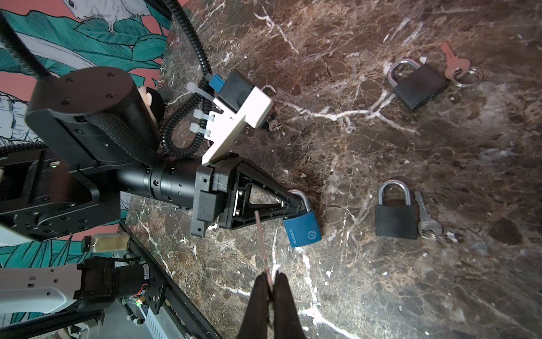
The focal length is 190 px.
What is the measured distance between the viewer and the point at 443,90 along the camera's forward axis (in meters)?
0.174

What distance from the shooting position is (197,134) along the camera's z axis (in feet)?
0.648

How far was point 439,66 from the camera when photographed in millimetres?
179

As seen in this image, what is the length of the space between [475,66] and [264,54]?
0.278 metres

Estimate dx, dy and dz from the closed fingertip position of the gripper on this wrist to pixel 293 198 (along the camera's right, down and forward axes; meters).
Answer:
(0.028, -0.027, 0.113)

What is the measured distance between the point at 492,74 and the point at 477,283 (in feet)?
0.515

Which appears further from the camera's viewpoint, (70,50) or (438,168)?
(70,50)

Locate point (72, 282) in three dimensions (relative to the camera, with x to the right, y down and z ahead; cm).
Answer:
(-35.5, 18.0, 34.2)

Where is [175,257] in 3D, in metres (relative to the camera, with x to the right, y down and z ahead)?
(-0.205, 0.168, 0.417)

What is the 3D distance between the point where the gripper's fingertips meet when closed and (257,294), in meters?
0.021

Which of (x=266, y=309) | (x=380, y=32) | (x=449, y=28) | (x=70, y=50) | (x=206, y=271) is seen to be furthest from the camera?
(x=70, y=50)

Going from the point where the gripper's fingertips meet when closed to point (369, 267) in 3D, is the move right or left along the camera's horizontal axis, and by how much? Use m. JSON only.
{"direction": "right", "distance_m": 0.101}

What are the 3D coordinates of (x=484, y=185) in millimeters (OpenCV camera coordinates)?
(170, 7, 150)

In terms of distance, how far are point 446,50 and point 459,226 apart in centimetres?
14.9

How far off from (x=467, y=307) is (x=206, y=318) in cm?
34.1

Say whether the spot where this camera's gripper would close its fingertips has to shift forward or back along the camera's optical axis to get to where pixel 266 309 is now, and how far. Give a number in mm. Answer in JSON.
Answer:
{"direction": "back", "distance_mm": 24}

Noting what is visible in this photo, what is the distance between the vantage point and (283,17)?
32.0 cm

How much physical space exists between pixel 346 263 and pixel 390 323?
5.6cm

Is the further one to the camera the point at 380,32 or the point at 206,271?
the point at 206,271

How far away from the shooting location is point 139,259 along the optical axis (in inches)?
19.78

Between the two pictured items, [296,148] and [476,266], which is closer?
[476,266]

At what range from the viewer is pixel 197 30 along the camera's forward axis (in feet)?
1.725

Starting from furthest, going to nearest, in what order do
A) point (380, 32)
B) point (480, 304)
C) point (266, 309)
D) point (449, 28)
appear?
point (380, 32) > point (449, 28) > point (480, 304) > point (266, 309)

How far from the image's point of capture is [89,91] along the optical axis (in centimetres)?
14.0

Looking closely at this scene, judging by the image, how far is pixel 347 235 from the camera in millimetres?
207

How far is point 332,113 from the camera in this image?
23.8cm

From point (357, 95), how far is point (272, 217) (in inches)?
6.51
